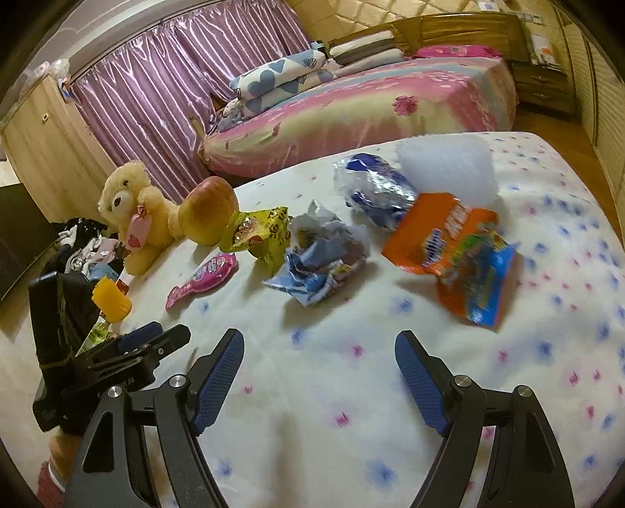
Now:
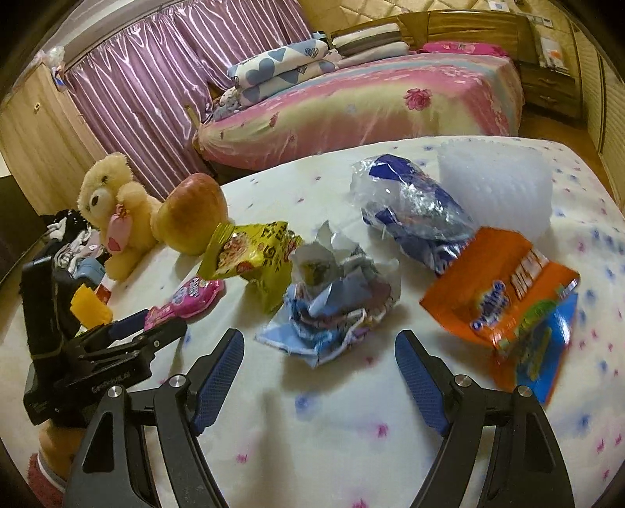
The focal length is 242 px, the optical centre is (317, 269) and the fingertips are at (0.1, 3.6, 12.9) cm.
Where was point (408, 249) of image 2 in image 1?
[375, 219]
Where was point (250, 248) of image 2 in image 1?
[259, 227]
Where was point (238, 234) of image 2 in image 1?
[250, 218]
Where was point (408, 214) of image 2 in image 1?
[373, 193]
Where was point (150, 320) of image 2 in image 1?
[172, 297]
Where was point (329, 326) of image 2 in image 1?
[315, 272]
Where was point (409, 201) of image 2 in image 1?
[373, 184]
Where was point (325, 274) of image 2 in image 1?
[313, 236]
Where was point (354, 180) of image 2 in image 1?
[336, 174]
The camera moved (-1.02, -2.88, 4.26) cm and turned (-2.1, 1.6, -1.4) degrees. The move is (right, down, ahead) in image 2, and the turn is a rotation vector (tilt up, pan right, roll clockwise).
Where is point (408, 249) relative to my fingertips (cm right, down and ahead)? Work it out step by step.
Match in image 1: (375, 219)
Lens distortion: small
With the camera's turn undone = (375, 219) rotated by (2.1, -1.6, 1.4) degrees = (370, 211)
Shift in x = 370 − 408 = -38 px
Pixels from centre = 370 − 317 = 53 px
Depth = (focal length × move right − pixels from centre × move ahead) ÷ shift = (242 × (-1.02) − 53 × 4.26) ÷ (-38) = (-246.84 − 225.78) ÷ (-38) = -472.62 ÷ (-38) = 12.4 cm
Right of the camera ≈ 4.9 cm
Down from the camera ≈ -1.1 cm
Offset = (right, down, depth) − fingertips = (4.9, -1.1, 12.4) − (0.1, 3.6, 12.9) = (4.8, -4.7, -0.5) cm
Between the fingers? no
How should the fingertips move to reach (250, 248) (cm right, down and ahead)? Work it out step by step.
Match in image 1: (259, 227)
Lens distortion: small
With the camera's turn undone = (259, 227) rotated by (2.1, -1.6, 1.4) degrees = (253, 216)
Shift in y = 216 − 248 = -32 px
Pixels from centre = 216 − 269 = -53 px
Depth = (focal length × move down − pixels from centre × move ahead) ÷ shift = (242 × (-2.88) − (-53) × 4.26) ÷ (-32) = (-696.96 − (-225.78)) ÷ (-32) = -471.18 ÷ (-32) = 14.7 cm
Right of the camera = (x − centre x) × depth ÷ focal length = (250 − 317) × 14.7 ÷ 242 = -4.1 cm
Down from the camera = (y − centre y) × depth ÷ focal length = (248 − 269) × 14.7 ÷ 242 = -1.3 cm
Offset = (right, down, depth) − fingertips = (-4.1, -1.3, 14.7) − (0.1, 3.6, 12.9) = (-4.2, -4.9, 1.8) cm
Between the fingers? no
